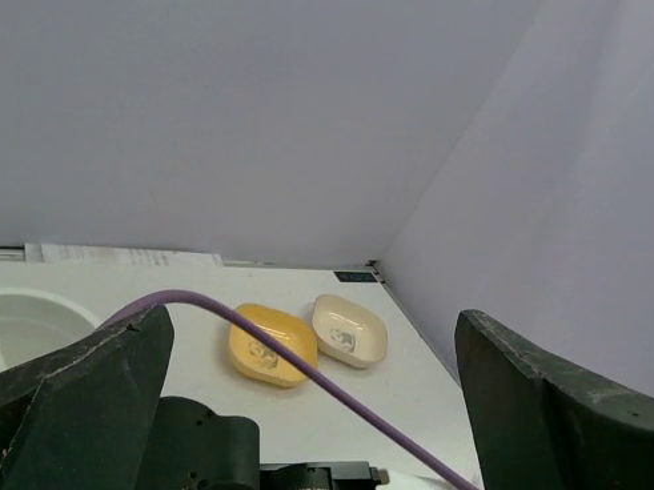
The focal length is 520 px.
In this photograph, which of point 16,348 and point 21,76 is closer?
point 16,348

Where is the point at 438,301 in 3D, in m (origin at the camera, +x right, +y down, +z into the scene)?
(0.233, 0.118, 1.085)

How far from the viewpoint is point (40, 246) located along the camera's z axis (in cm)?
79.1

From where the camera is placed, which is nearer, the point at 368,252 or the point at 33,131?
the point at 33,131

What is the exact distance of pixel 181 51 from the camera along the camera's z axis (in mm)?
701

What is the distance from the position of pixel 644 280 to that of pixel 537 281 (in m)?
0.174

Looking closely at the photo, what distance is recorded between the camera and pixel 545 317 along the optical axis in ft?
2.957

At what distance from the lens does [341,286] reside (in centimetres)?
106.2

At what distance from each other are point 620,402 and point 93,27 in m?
0.705

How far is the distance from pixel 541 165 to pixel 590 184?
0.314 ft

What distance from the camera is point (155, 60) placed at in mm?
694

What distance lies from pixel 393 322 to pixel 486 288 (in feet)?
0.630

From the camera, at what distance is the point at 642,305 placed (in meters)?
0.780

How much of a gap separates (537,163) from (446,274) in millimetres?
283

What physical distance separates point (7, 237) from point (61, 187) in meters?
0.117

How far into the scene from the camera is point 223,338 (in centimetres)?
79.6

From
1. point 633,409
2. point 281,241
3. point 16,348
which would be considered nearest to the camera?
point 633,409

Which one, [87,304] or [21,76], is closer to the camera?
[21,76]

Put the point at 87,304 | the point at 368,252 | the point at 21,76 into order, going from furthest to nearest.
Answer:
the point at 368,252 → the point at 87,304 → the point at 21,76

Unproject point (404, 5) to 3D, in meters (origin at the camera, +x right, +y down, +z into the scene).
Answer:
(0.118, -0.365, 0.805)

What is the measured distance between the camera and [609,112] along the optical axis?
83.1 cm

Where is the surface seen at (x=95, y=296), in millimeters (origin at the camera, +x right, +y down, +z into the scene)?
(-336, 75, 755)

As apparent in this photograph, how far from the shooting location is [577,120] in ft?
2.863
